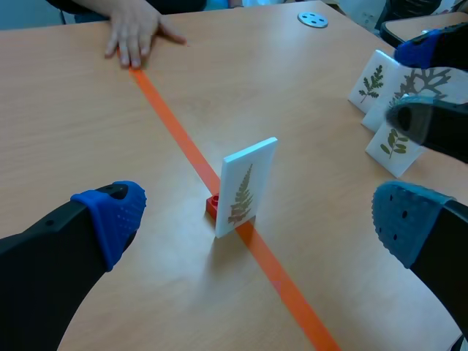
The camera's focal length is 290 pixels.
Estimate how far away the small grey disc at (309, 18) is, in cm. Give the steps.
Actual size ≈ 7.3 cm
Opposite edges: (297, 16), (327, 22)
Size in the image = √((327 - 297)² + (22 - 16)²) = 31 px
Depth = focal length · actual size / size in the image = 290 · 7.3 / 31 = 68.3 cm
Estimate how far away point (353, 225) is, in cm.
33.7
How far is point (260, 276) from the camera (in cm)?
28.2
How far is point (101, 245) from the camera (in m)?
0.09
